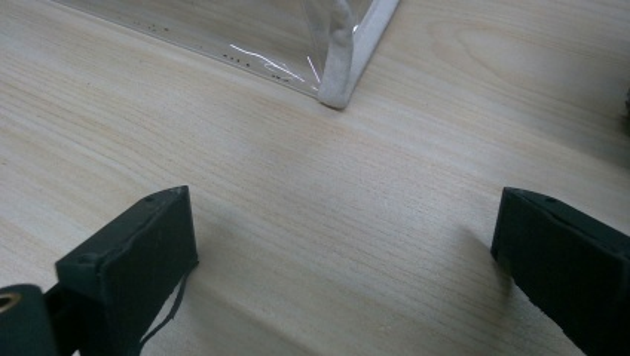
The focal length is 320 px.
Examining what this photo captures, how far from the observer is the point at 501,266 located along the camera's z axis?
10.0 centimetres

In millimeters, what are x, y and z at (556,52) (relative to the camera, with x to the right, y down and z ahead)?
(109, -57, 143)

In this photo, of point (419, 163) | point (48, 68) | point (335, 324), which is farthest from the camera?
point (48, 68)

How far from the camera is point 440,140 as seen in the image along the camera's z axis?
4.80 inches

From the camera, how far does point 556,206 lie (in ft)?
0.246

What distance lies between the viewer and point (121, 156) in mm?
118

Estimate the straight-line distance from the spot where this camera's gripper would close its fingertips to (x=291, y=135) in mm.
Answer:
32

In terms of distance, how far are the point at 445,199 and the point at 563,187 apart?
43mm

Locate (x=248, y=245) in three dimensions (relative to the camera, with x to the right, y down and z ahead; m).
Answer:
(-0.021, 0.021, 0.103)

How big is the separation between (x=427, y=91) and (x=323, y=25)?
0.190 feet

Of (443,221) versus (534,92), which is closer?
(443,221)

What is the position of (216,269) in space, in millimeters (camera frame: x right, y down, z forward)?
(-30, 28, 100)

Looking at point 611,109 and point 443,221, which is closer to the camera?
point 443,221

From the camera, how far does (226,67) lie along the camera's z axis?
139 mm

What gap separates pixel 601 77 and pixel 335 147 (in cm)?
12.0

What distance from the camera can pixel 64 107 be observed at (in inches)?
5.07

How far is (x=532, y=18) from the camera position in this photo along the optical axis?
15.2cm

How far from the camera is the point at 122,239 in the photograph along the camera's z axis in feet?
0.197

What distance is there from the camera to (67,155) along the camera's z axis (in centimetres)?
11.9

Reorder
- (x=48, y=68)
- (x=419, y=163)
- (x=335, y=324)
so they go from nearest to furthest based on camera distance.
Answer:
(x=335, y=324)
(x=419, y=163)
(x=48, y=68)

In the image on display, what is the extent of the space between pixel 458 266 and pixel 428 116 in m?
0.059

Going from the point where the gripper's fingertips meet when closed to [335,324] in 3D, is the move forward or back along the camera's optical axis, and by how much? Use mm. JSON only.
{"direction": "back", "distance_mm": 20}

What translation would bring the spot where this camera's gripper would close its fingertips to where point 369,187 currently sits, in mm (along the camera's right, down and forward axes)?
(10, -5, 0)

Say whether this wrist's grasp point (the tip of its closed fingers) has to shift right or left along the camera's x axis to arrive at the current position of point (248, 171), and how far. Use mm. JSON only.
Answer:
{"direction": "left", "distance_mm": 32}

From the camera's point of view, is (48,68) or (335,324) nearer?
(335,324)

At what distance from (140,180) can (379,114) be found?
92 mm

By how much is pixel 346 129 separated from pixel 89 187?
0.095 metres
